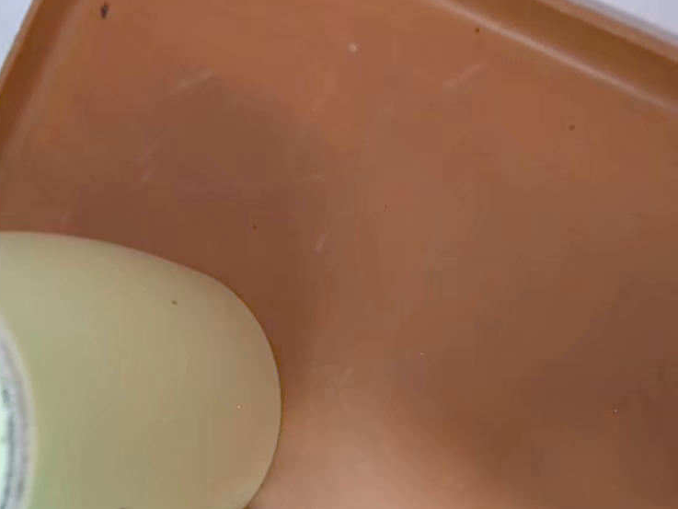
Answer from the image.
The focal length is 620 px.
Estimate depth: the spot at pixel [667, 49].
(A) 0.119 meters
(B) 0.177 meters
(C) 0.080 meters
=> (B) 0.177 meters
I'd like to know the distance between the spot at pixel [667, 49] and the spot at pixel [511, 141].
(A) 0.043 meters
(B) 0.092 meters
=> (A) 0.043 meters
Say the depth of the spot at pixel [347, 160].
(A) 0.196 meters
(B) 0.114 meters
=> (A) 0.196 meters
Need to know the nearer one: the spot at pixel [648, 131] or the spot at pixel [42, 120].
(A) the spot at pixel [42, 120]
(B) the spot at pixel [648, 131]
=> (B) the spot at pixel [648, 131]
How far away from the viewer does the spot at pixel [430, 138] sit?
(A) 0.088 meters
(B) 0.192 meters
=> (B) 0.192 meters
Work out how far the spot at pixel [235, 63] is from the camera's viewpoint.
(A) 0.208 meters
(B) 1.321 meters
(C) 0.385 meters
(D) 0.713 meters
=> (A) 0.208 meters
